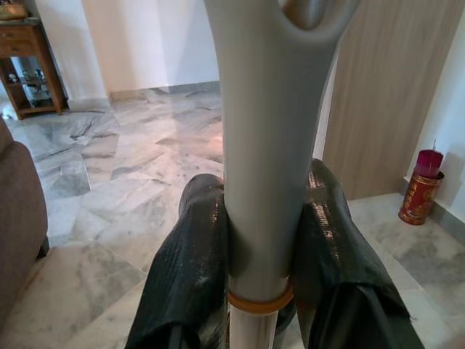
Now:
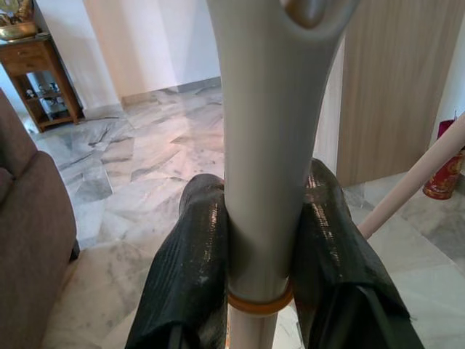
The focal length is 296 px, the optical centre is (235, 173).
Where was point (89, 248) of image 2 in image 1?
[60, 246]
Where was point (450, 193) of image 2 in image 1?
[423, 219]
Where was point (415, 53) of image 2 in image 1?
[402, 82]
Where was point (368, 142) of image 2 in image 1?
[350, 163]
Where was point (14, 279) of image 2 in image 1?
out of view
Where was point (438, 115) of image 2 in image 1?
[418, 143]
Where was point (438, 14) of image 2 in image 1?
[425, 48]
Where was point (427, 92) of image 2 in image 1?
[410, 120]
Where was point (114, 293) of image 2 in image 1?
[81, 295]
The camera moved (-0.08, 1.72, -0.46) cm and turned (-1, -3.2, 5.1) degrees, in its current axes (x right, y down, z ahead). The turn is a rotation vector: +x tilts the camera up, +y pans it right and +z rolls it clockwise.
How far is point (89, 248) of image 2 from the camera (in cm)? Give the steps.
Same point in image 1: (60, 246)
Lens distortion: small
Without the rotation = (60, 246) rotated by (1, 3.2, -5.1) degrees = (89, 252)
Shift in y = 252 - 248 = 4 px, too small to triangulate
Depth by eye: about 116.5 cm
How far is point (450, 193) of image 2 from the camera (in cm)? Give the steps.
Same point in image 1: (423, 219)
Lens distortion: small
Without the rotation = (423, 219) rotated by (1, 3.2, -5.1) degrees = (450, 197)
Shift in y = 197 - 193 = 4 px, too small to triangulate
Depth by eye: about 113.1 cm
